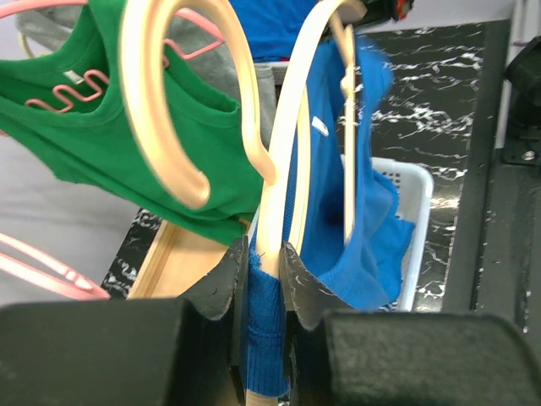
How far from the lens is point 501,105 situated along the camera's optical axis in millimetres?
603

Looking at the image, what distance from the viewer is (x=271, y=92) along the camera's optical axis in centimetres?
59.9

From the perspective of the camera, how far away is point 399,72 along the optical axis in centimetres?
72.2

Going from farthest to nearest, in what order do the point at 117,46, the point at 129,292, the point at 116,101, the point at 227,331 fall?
the point at 129,292
the point at 116,101
the point at 117,46
the point at 227,331

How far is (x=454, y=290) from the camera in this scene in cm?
50.5

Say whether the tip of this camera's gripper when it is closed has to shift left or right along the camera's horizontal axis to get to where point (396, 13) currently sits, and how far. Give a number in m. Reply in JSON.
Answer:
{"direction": "right", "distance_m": 0.117}

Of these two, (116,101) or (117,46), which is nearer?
(117,46)

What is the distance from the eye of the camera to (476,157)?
581 mm

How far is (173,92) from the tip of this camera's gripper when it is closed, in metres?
0.30

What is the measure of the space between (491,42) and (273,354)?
2.663 ft

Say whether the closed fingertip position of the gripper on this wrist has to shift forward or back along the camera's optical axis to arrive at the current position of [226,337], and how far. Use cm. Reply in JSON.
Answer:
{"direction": "back", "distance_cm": 8.2}

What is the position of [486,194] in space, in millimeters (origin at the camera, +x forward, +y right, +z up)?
(548, 361, 19)

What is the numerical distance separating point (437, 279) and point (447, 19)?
23.49 inches

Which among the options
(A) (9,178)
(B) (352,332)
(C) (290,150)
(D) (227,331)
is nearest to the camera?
(B) (352,332)

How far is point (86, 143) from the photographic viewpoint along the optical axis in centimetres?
43.7

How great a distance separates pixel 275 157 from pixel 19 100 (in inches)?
16.12

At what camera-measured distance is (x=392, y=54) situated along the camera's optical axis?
0.75 meters

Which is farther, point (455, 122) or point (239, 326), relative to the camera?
point (455, 122)

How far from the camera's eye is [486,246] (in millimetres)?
510

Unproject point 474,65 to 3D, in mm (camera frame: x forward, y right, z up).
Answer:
(661, 411, 285)

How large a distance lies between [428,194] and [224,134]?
0.30 metres

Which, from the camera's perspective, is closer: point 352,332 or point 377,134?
point 352,332

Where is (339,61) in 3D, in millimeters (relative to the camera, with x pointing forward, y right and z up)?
(247, 51, 109)

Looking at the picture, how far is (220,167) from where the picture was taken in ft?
1.63

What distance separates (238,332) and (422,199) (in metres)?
0.46

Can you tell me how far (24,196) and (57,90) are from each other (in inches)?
12.70

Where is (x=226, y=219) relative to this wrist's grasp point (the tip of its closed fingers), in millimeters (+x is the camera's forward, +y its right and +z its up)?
(488, -84, -6)
